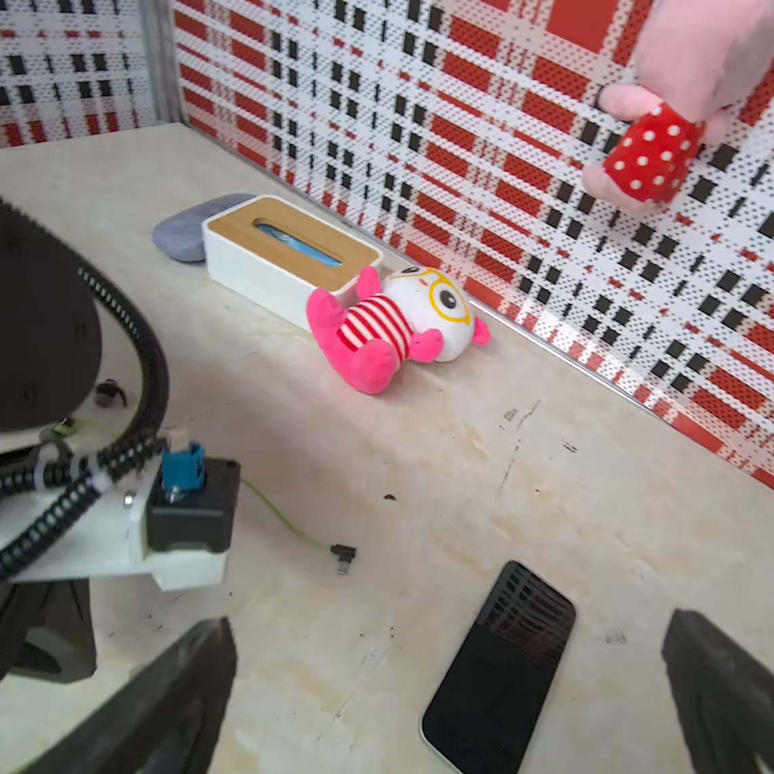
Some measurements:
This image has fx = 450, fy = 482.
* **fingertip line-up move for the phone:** right by 2.9 cm and down by 23.8 cm
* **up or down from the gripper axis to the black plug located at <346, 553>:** down
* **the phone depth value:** 32.3 cm
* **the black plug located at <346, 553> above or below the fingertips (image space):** above
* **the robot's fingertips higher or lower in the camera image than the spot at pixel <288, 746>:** higher
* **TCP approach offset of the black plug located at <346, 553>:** 21.4 cm
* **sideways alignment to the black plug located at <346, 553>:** left by 8.1 cm
